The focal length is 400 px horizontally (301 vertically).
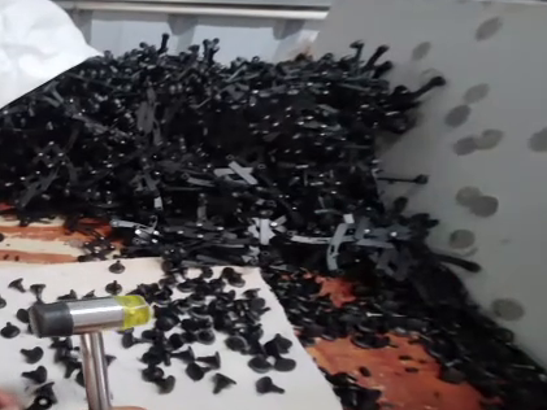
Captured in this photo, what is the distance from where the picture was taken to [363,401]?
360mm

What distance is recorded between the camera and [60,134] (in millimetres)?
457

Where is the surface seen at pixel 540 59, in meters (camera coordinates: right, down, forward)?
(0.192, -0.158, 0.511)

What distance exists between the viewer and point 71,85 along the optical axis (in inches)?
18.45

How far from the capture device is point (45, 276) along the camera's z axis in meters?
0.338

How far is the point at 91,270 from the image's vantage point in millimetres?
369

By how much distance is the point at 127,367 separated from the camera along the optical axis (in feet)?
0.931

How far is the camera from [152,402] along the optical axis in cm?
27.0

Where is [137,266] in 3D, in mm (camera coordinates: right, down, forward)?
(-122, 79, 397)

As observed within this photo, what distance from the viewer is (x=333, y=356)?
0.402m

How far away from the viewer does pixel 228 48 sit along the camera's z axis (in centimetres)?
93.7
